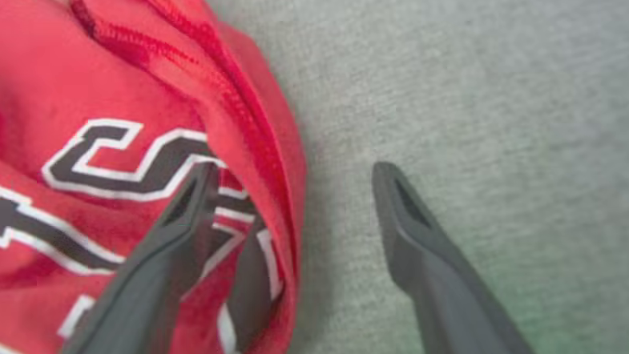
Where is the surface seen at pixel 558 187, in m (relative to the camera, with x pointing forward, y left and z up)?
(0.102, -0.062, -0.003)

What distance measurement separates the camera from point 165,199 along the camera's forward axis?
0.106 m

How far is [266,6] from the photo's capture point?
0.499ft

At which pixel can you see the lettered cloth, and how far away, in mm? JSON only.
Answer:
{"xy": [45, 188], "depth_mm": 96}

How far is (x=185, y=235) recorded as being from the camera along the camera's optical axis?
82 millimetres

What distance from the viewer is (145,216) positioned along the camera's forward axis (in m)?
0.104

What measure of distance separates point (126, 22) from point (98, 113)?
3.7cm

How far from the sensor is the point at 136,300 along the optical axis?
68 millimetres

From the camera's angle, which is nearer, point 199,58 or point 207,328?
point 207,328

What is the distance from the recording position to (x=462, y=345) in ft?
0.218

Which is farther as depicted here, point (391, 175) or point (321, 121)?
point (321, 121)

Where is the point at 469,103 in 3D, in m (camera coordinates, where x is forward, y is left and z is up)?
(0.115, -0.045, 0.022)

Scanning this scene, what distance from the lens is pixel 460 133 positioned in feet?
0.369

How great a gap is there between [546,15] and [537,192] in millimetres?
58

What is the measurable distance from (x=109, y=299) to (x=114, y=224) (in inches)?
1.45

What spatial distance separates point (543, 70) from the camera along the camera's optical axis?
0.372 feet

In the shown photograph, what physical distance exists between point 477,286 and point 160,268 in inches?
2.34

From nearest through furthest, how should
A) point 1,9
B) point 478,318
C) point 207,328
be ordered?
point 478,318 → point 207,328 → point 1,9
